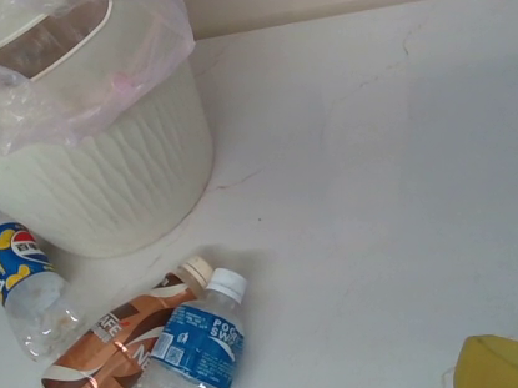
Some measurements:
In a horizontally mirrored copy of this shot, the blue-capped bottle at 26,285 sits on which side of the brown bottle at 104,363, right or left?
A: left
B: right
B: right
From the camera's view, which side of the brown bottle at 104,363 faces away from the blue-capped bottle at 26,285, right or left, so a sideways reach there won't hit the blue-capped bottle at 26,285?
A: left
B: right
B: right
